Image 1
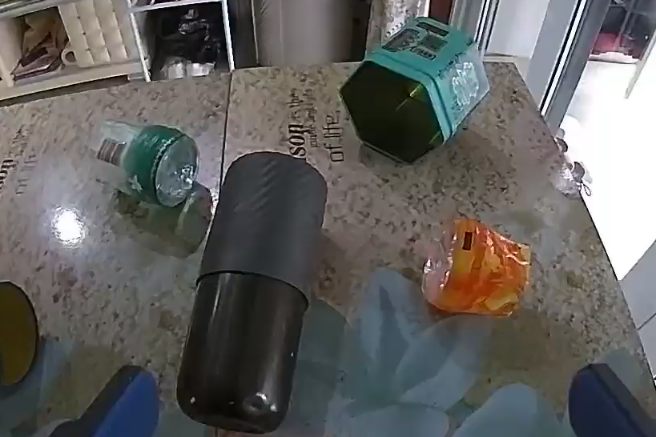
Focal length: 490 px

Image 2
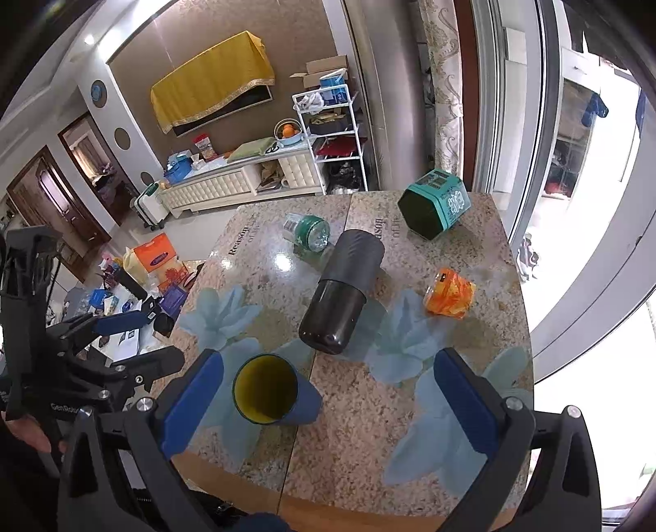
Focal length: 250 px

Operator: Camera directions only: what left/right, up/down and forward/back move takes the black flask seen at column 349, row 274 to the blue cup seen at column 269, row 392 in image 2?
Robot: 0.100 m left, 0.146 m down, 0.057 m back
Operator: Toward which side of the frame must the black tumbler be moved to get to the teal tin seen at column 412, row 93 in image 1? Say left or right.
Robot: right
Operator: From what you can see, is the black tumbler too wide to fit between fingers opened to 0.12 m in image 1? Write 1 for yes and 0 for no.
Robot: 0
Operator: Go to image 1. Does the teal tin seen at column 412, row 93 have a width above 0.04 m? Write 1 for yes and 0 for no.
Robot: 1
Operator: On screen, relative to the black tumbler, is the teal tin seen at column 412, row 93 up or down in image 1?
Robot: up
